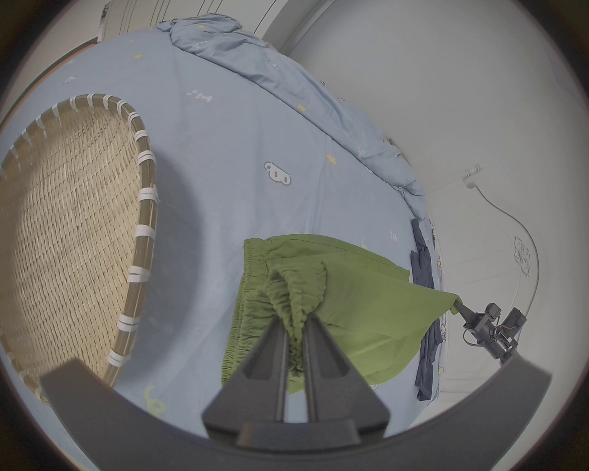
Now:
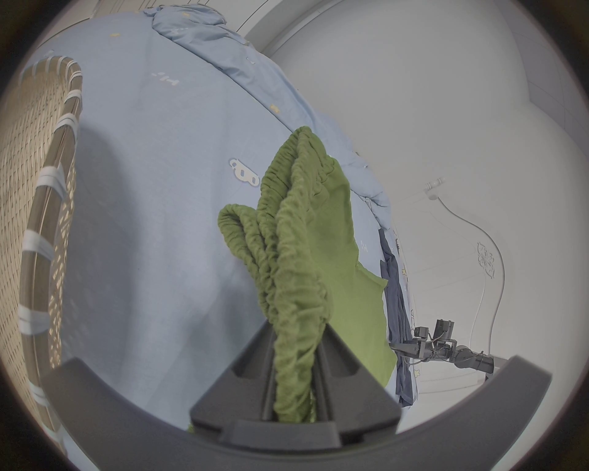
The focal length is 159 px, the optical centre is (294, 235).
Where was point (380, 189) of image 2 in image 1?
[413, 177]
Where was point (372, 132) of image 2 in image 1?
[405, 117]
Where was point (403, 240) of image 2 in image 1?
[440, 231]
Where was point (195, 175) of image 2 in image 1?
[239, 180]
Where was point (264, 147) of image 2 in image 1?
[294, 148]
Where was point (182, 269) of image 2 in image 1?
[233, 250]
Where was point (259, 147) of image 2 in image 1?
[289, 149]
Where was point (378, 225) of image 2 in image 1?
[412, 215]
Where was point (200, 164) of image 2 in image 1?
[242, 170]
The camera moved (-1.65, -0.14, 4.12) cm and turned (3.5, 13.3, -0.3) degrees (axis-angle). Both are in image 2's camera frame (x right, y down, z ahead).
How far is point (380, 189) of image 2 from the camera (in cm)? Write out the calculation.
In image 1: (413, 177)
Lens distortion: too large to triangulate
Depth by eye ≈ 74.3 cm
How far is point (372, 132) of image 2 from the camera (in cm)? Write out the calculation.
In image 1: (405, 117)
Lens distortion: too large to triangulate
Depth by eye ≈ 121.4 cm
